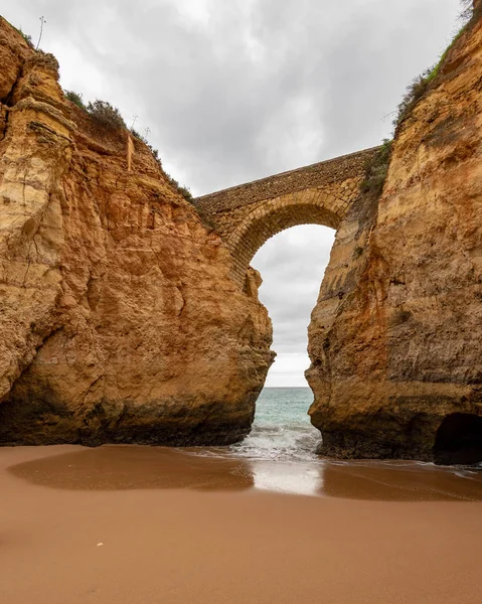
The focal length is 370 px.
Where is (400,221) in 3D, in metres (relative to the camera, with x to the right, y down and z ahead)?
(2.76, -1.38, 6.45)

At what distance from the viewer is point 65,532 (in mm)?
2475

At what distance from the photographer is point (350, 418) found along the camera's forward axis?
6723 millimetres

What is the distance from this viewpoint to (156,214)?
9.62m

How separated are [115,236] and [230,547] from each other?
7.79 metres

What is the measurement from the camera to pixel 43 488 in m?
3.51

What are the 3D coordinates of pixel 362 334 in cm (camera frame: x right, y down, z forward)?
(224, 60, 689)

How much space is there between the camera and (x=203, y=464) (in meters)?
5.61

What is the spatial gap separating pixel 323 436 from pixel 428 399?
95.2 inches

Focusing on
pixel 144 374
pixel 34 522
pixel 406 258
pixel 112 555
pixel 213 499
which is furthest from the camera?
pixel 144 374

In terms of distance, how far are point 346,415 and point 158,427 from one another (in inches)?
154

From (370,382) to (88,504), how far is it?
496 centimetres

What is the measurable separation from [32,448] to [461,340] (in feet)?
21.5

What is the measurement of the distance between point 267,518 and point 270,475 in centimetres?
195

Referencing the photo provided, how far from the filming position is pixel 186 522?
2721mm

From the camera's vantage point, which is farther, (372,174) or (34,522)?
(372,174)

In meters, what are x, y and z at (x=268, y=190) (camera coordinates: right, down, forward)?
(0.79, -3.25, 10.95)

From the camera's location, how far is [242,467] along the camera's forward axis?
213 inches

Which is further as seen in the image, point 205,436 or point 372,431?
point 205,436

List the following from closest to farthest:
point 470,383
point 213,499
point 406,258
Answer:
point 213,499, point 470,383, point 406,258

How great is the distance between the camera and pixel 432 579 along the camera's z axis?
6.22ft

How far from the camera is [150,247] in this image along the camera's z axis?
9.04 m
